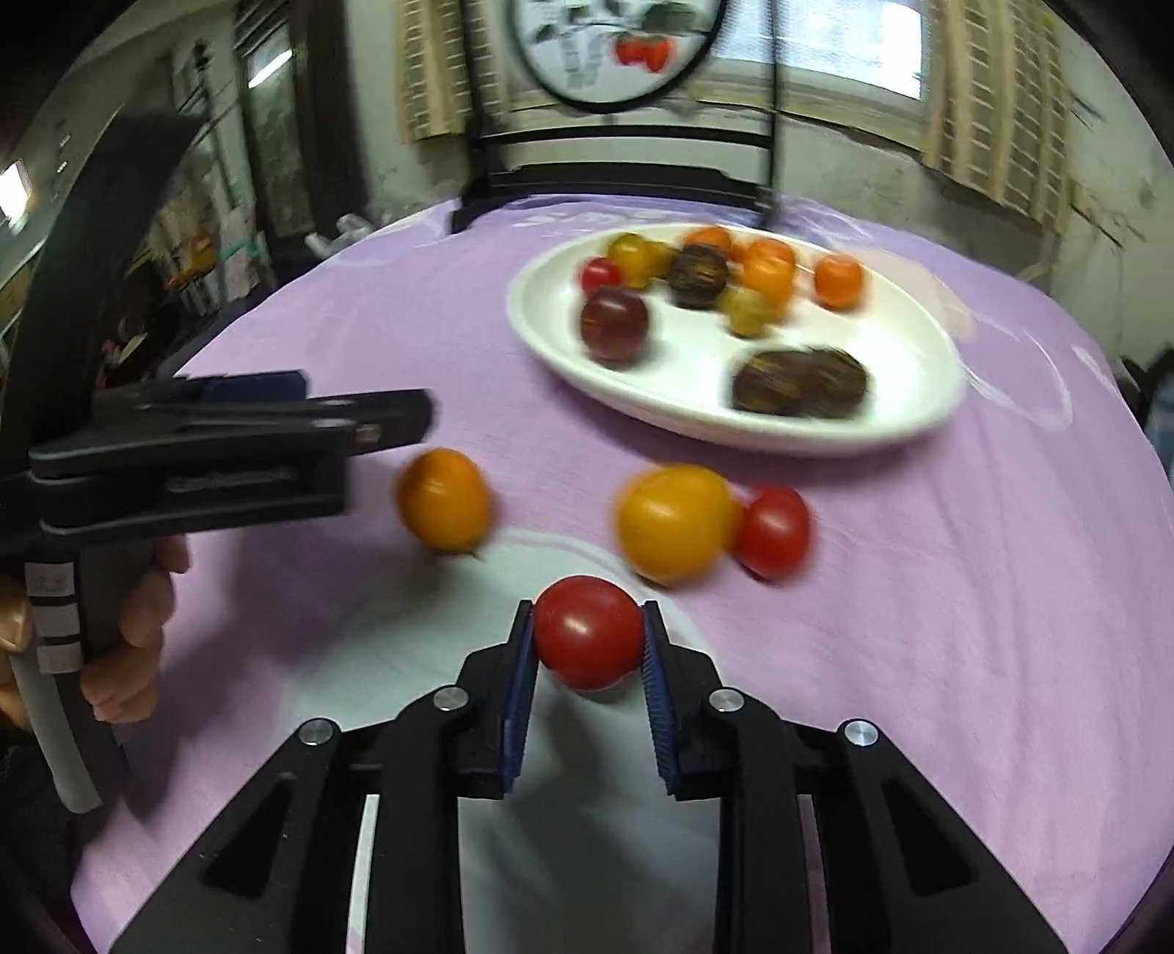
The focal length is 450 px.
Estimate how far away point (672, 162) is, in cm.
84.2
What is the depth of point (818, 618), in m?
0.136
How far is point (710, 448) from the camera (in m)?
0.187
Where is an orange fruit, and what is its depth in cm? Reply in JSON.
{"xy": [442, 500], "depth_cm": 14.8}
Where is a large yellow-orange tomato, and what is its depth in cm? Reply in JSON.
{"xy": [676, 523], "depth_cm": 13.2}
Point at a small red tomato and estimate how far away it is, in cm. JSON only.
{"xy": [775, 533], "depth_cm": 13.6}
